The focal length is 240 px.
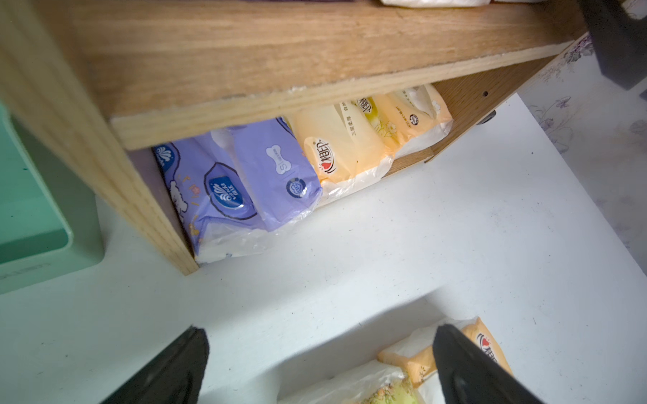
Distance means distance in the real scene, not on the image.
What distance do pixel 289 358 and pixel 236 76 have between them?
20.2cm

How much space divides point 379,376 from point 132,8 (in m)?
0.221

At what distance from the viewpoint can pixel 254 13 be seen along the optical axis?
0.081 meters

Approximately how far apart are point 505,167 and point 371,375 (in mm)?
390

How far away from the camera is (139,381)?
0.065m

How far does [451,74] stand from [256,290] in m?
0.202

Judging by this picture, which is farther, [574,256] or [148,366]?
[574,256]

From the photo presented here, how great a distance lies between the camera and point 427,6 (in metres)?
0.121

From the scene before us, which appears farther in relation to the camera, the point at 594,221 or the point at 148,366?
the point at 594,221

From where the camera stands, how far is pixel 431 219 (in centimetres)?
30.5

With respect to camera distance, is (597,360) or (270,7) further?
(597,360)

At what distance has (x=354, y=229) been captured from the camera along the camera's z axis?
10.37 inches

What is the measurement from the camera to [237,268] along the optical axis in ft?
0.693

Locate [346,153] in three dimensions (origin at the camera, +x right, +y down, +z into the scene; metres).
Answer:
(0.020, -0.039, 0.209)

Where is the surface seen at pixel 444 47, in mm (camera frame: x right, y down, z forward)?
(59, -70, 117)

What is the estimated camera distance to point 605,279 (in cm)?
37.8

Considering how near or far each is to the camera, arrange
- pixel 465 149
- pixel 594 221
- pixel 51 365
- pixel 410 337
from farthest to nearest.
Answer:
pixel 594 221 > pixel 465 149 > pixel 410 337 > pixel 51 365

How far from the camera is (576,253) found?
0.377 m

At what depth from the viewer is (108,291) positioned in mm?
177

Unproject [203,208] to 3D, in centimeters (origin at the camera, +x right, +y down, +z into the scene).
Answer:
(-8.0, 0.4, 16.0)

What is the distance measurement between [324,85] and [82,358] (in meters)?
0.224

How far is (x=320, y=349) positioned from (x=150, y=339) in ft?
0.429

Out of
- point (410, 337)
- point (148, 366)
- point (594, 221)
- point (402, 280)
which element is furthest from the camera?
point (594, 221)
